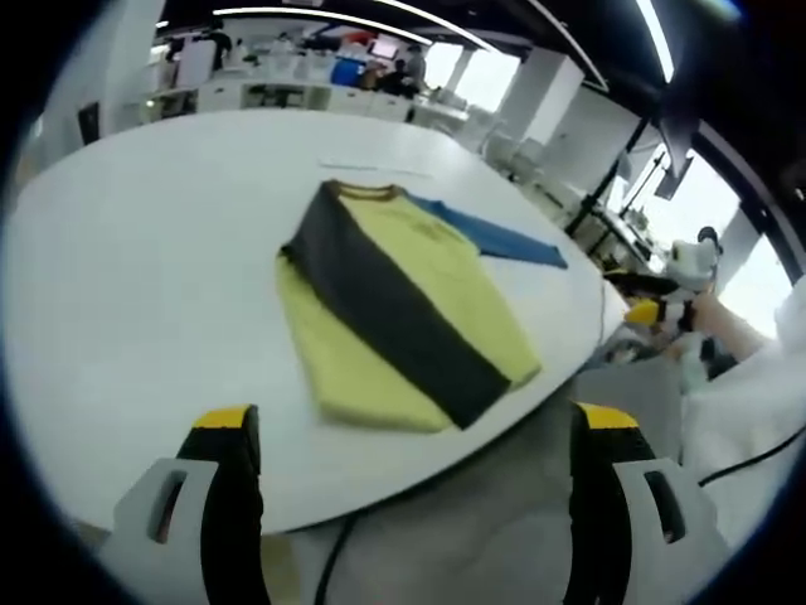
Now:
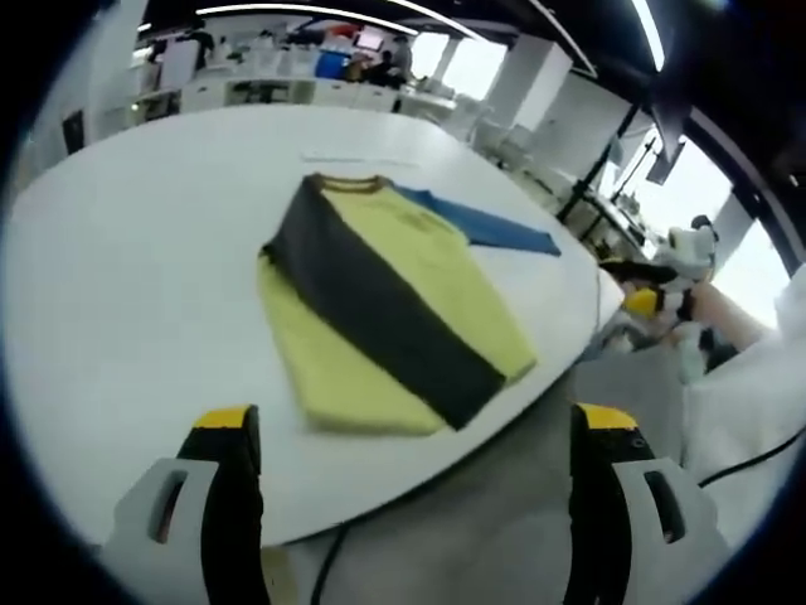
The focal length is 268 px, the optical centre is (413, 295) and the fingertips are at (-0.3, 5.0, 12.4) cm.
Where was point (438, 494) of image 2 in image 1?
[441, 491]
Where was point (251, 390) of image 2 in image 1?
[263, 385]
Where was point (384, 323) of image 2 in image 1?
[398, 326]
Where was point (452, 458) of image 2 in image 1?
[457, 455]
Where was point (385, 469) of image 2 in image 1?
[393, 463]
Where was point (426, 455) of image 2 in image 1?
[431, 451]
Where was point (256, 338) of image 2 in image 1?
[273, 334]
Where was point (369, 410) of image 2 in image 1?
[380, 406]
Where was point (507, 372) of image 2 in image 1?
[512, 377]
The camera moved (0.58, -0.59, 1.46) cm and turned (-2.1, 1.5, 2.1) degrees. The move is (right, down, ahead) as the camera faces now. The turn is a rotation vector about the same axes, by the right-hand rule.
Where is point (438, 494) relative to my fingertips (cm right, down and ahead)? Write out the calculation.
In image 1: (441, 491)
Lens distortion: too large to triangulate
Depth by eye ≈ 18.4 cm
Right of the camera ≈ 2.2 cm
Down from the camera ≈ 17.2 cm
Offset = (right, down, depth) - fingertips = (2.2, 17.2, 18.4) - (-0.3, 5.0, 12.4) = (2.5, 12.2, 6.0) cm
Between the fingers? no
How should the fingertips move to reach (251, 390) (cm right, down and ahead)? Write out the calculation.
In image 1: (263, 385)
Lens distortion: too large to triangulate
Depth by eye ≈ 18.4 cm
Right of the camera ≈ -13.6 cm
Down from the camera ≈ 7.9 cm
Offset = (right, down, depth) - fingertips = (-13.6, 7.9, 18.4) - (-0.3, 5.0, 12.4) = (-13.3, 2.9, 6.0) cm
Between the fingers? no
